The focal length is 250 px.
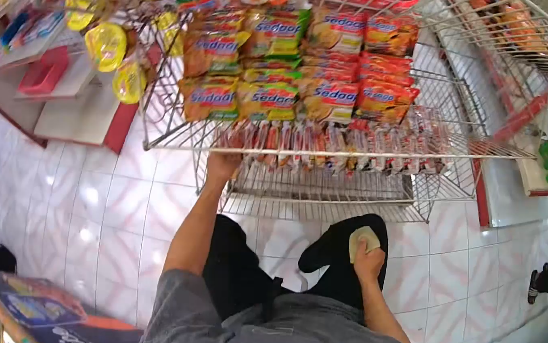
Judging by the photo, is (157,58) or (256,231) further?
(256,231)

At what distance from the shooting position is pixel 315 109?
52.7cm

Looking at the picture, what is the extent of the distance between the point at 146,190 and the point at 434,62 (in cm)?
179.1

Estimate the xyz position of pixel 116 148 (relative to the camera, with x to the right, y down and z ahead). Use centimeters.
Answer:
(-89.3, -11.2, 119.1)

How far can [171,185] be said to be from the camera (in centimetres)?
120.3

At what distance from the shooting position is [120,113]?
1.14m

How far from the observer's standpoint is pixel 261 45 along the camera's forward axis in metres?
0.49

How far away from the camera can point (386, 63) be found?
528mm

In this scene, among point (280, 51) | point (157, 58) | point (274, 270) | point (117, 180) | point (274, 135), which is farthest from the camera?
point (117, 180)

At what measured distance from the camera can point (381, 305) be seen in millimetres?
464

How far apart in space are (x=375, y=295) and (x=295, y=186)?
2.425 ft

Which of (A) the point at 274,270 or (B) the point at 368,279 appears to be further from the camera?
(A) the point at 274,270

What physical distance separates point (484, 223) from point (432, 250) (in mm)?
426

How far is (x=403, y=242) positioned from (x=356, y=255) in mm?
641

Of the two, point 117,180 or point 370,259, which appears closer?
point 370,259

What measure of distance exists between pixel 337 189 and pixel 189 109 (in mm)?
845

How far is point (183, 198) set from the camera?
1189 mm

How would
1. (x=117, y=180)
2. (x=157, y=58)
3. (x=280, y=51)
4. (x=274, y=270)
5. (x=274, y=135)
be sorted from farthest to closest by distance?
(x=117, y=180)
(x=274, y=270)
(x=274, y=135)
(x=280, y=51)
(x=157, y=58)

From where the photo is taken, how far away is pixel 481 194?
1050mm

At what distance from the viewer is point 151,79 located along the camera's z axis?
38.8 cm

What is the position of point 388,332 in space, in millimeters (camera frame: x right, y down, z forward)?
(224, 338, 392)

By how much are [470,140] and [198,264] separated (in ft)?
2.99

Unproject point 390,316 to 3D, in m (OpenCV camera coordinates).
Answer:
(0.248, 0.330, 0.436)
